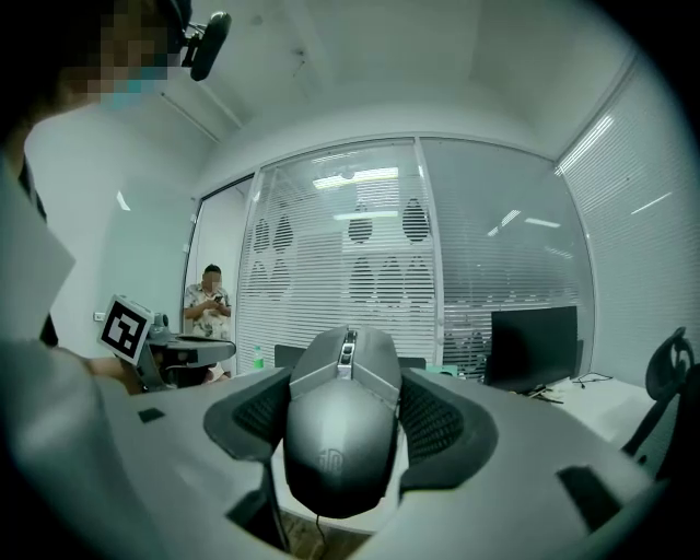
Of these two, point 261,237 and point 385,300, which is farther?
point 261,237

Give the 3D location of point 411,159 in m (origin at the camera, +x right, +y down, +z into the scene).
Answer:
(0.392, -0.800, 0.877)

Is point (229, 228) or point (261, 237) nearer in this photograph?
point (261, 237)

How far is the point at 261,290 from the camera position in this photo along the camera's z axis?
97.5cm

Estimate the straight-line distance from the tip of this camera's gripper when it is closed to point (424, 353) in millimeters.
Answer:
780

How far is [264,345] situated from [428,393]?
106.3cm

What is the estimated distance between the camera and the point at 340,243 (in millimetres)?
922

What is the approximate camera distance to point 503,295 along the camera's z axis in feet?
2.22

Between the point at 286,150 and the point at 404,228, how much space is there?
1.13 m

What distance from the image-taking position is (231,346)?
0.700 feet

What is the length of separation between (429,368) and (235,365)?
1167mm

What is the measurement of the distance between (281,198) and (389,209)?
2.456 ft

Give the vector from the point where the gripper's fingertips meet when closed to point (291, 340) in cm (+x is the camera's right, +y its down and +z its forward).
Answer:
(-33.0, 27.2, 78.0)

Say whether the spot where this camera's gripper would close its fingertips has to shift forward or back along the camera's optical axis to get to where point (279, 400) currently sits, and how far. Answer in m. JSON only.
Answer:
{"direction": "back", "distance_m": 0.031}

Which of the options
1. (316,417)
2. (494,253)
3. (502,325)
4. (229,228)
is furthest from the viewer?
(229,228)

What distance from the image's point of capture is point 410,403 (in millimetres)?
79

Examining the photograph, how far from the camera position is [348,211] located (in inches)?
36.78

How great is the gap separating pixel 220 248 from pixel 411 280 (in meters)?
1.56

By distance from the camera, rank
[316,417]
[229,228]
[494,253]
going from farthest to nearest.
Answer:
[229,228], [494,253], [316,417]

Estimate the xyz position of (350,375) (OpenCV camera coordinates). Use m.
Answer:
(0.000, 0.052, 0.087)

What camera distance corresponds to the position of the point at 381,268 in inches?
33.70

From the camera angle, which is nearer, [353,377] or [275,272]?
[353,377]

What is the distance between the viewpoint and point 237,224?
1186 mm

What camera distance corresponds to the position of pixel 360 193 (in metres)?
0.93

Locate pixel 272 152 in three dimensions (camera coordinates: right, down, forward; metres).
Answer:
(-0.648, -1.096, 1.091)

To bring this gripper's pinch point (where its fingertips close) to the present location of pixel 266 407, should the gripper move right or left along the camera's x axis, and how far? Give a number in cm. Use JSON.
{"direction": "left", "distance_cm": 3.4}

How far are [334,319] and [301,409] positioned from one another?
80.6cm
